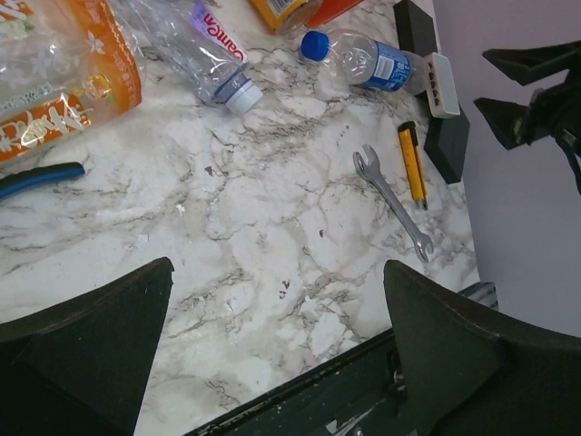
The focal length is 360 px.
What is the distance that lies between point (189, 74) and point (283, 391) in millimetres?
310

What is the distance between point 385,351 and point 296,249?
20.0 centimetres

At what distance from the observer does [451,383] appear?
0.284ft

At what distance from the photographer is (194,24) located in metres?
0.303

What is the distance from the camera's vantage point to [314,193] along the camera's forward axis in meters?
0.410

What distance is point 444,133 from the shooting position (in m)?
0.625

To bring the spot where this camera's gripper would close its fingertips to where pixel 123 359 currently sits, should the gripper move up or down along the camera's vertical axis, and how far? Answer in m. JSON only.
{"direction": "down", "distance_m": 0.022}

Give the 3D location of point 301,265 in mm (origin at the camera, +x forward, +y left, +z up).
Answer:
(382, -9, -46)

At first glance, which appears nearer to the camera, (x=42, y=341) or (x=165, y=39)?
(x=42, y=341)

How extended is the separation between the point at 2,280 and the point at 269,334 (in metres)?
0.212

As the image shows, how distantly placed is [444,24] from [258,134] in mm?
628

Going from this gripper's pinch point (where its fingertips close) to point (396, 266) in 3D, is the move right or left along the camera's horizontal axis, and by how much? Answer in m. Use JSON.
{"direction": "right", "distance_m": 0.046}

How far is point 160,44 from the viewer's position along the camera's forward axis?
301 mm

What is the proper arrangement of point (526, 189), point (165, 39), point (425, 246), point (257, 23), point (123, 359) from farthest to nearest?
point (526, 189) > point (425, 246) > point (257, 23) > point (165, 39) > point (123, 359)

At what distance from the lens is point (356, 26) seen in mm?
520

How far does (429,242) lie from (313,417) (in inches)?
13.07

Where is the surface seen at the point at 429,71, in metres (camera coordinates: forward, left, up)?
(0.586, -0.226, 0.251)

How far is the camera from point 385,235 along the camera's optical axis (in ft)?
1.639

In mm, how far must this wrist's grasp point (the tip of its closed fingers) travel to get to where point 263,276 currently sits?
200

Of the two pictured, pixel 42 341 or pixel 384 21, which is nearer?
pixel 42 341

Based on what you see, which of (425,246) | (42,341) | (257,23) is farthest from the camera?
(425,246)

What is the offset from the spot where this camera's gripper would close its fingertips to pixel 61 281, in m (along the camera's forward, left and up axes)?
(0.082, 0.146, -0.020)

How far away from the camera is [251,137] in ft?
1.171

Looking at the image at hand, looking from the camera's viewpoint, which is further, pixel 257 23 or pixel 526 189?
pixel 526 189

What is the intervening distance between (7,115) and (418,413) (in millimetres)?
247

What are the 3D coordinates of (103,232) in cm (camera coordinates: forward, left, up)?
(25.2, 13.5, -0.7)

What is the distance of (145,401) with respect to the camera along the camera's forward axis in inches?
10.13
